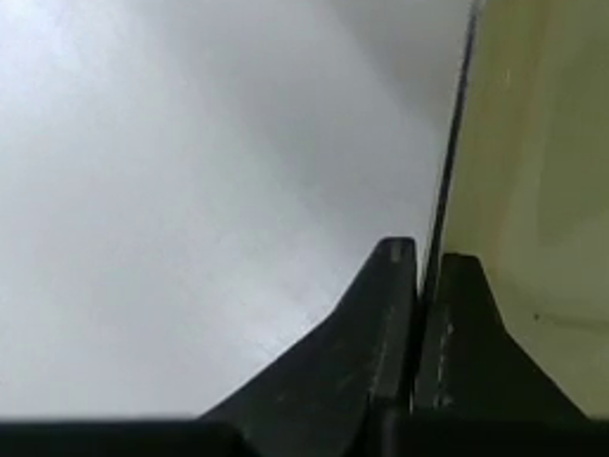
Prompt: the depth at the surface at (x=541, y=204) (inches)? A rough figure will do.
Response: around 7 inches

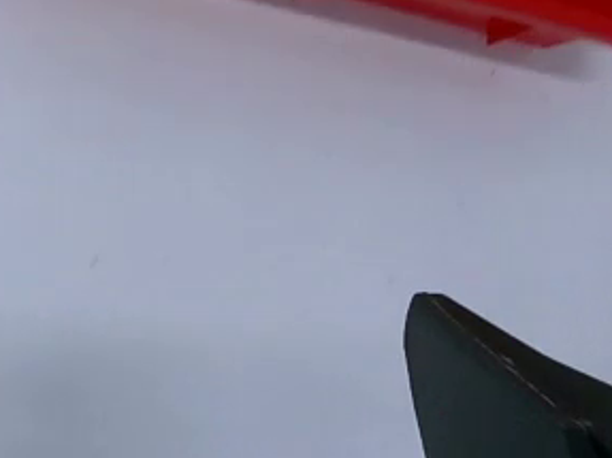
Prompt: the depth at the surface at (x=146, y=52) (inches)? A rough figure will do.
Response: around 18 inches

